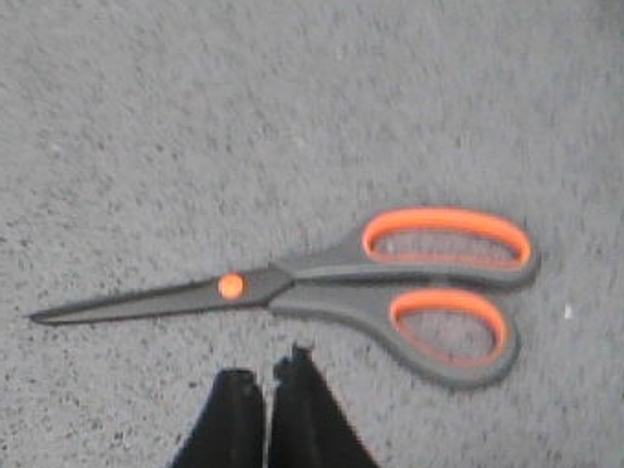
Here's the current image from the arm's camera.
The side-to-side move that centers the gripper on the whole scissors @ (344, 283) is 34 mm right.
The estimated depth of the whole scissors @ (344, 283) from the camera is 365 mm.
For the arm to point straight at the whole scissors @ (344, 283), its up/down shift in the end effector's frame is 96 mm down.
